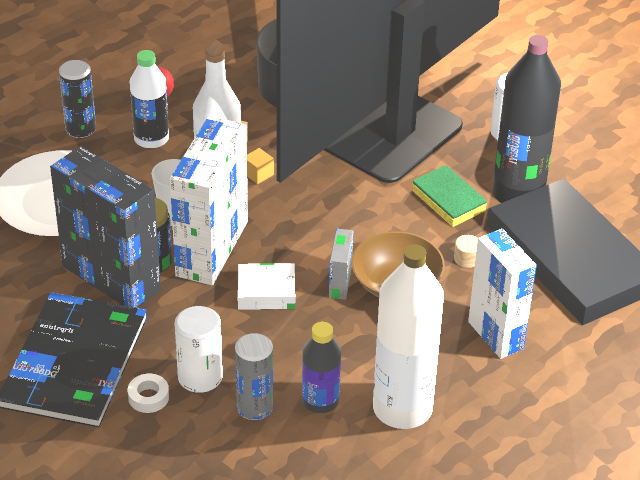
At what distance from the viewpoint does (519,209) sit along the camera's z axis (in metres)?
2.667

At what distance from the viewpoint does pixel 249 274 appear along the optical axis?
2.565m

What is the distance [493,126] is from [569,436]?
2.213 feet

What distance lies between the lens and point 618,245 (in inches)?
102.74

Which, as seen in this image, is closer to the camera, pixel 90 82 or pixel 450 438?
pixel 450 438

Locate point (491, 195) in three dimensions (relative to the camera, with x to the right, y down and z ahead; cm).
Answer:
(28.6, -7.4, 275.2)

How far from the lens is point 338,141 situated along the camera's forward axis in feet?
9.292

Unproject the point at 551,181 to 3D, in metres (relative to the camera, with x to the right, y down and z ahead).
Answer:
(0.391, -0.099, 2.781)

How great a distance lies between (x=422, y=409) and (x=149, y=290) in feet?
1.577

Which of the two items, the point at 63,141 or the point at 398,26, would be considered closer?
the point at 398,26

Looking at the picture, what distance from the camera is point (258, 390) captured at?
233.8 centimetres

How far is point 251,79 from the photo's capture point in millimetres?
2970

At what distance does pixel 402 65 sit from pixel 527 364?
1.834 feet

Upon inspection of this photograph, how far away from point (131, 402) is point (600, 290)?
2.417 feet

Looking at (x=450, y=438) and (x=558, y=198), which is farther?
(x=558, y=198)

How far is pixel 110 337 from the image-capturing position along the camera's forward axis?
2.478 m

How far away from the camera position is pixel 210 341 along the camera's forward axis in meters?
2.351

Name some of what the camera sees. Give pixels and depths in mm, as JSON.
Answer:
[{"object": "bottle", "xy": [407, 342], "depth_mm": 2255}, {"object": "cube", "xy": [259, 166], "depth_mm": 2740}]
